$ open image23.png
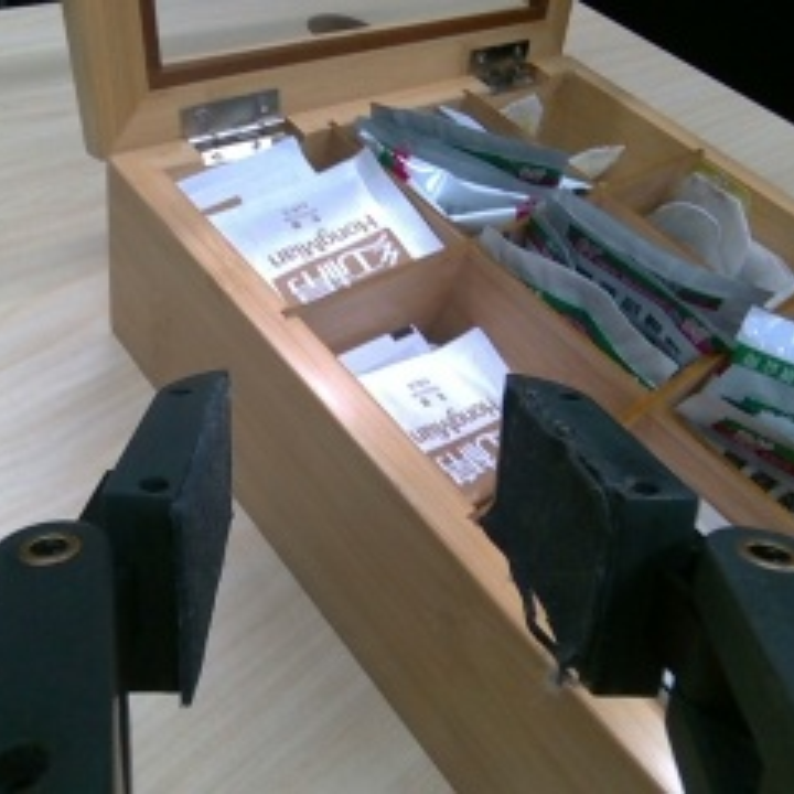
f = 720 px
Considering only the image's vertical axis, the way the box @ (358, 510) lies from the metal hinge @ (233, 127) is down.
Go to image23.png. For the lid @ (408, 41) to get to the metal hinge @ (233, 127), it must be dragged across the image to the left.
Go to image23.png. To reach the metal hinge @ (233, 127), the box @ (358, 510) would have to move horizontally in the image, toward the left.
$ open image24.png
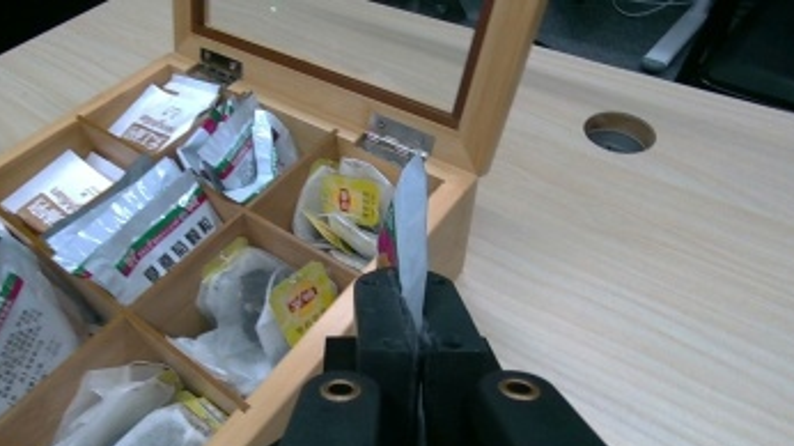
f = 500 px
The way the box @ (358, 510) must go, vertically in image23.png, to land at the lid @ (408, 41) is up.
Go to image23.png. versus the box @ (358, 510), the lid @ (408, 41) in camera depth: farther
